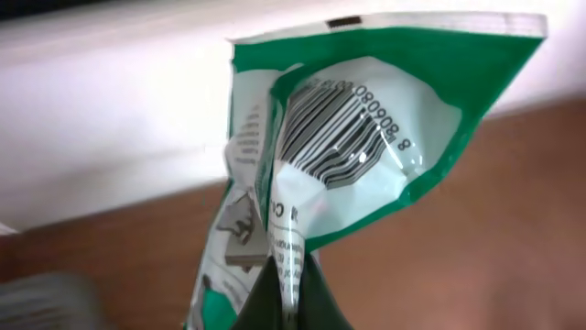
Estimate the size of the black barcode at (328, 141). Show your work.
Physical size ≈ 3.3 cm
Endpoints: (296, 92), (354, 180)
Size in the image = √((354 - 296)² + (180 - 92)²) = 105 px
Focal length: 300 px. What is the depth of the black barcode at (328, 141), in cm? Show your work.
Depth = focal length · physical size / size in the image = 300 · 3.3 / 105 = 9.4 cm
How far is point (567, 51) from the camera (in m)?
0.662
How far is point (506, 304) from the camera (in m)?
0.493
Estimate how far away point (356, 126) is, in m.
0.088
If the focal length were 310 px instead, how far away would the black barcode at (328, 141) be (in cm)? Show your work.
Depth = focal length · physical size / size in the image = 310 · 3.3 / 105 = 9.7 cm
